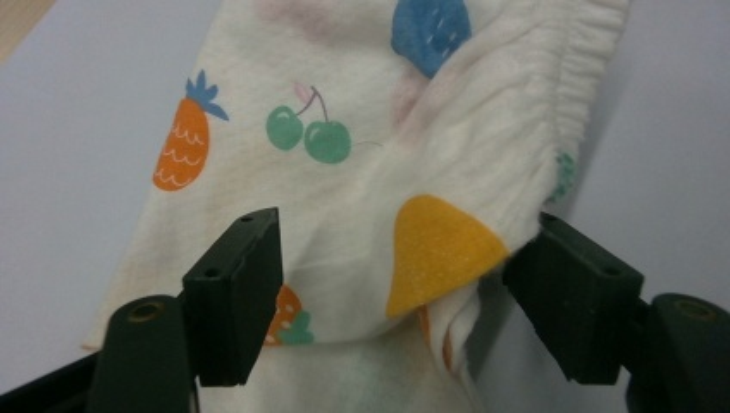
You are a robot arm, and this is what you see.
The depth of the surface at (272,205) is twelve centimetres.
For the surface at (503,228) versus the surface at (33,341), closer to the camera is the surface at (503,228).
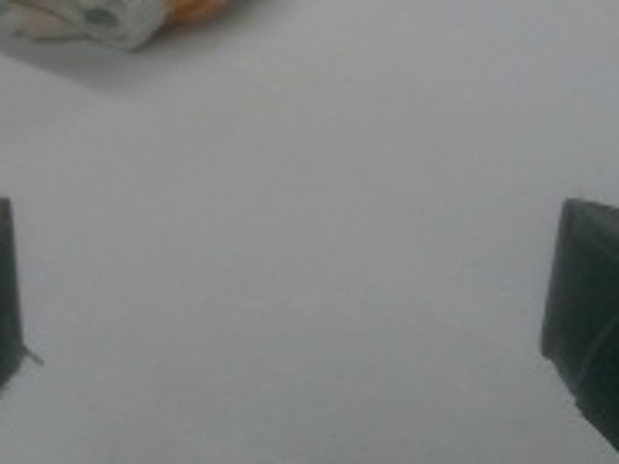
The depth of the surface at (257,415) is seventeen centimetres.
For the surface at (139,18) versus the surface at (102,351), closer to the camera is the surface at (102,351).
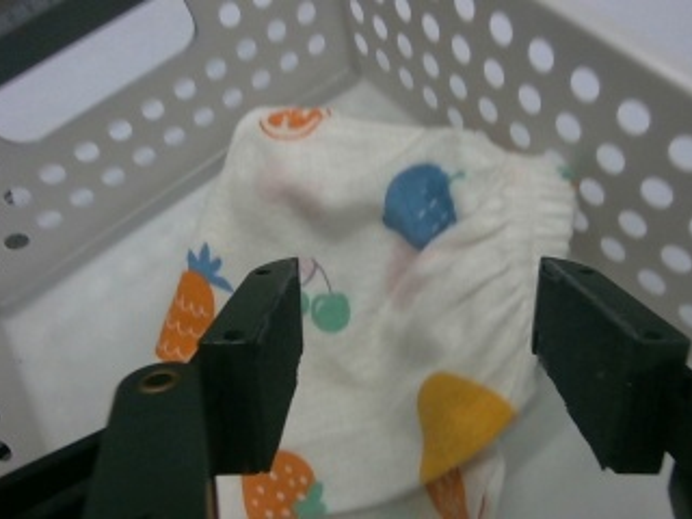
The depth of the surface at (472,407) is fourteen centimetres.
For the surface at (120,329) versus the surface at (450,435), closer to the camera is the surface at (450,435).
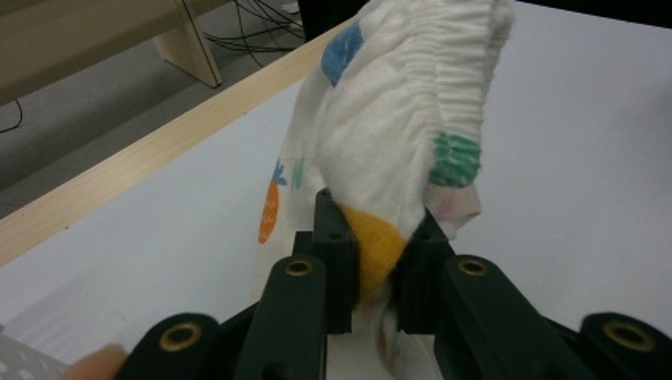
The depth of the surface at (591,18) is forty-six centimetres.
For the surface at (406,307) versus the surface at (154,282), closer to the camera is the surface at (406,307).
